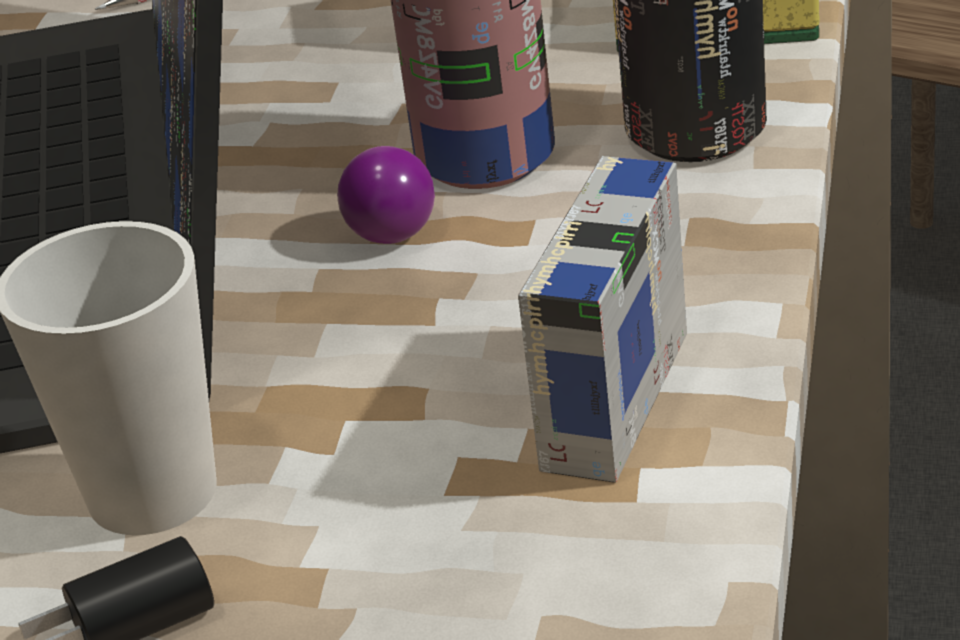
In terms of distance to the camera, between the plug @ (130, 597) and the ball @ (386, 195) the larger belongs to the ball.
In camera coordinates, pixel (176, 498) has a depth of 68.6 cm.
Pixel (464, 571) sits 65.8 cm from the camera.
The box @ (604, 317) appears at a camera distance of 65.0 cm.
